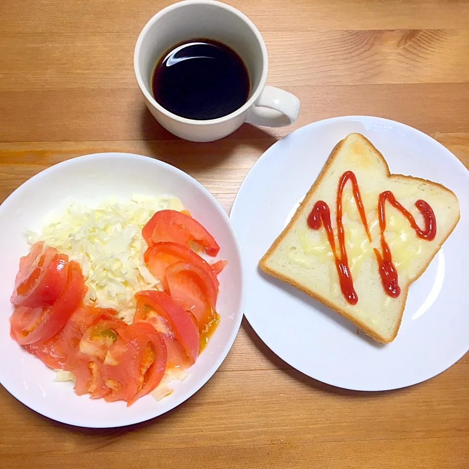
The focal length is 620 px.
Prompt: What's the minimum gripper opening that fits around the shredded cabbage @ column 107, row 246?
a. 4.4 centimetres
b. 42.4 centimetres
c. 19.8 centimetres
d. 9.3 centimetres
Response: d. 9.3 centimetres

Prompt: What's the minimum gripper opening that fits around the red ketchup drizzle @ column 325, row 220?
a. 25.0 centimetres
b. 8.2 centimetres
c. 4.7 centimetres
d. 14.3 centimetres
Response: c. 4.7 centimetres

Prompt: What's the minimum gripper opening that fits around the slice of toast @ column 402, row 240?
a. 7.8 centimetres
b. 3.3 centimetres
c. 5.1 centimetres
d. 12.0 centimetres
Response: d. 12.0 centimetres

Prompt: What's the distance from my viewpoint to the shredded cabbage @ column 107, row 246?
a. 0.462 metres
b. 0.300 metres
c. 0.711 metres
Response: a. 0.462 metres

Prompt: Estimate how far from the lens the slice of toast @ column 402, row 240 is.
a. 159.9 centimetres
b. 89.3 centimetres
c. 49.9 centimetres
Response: c. 49.9 centimetres

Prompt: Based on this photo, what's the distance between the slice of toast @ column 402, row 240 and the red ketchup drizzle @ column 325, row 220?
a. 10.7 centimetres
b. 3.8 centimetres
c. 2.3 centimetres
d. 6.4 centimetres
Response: d. 6.4 centimetres

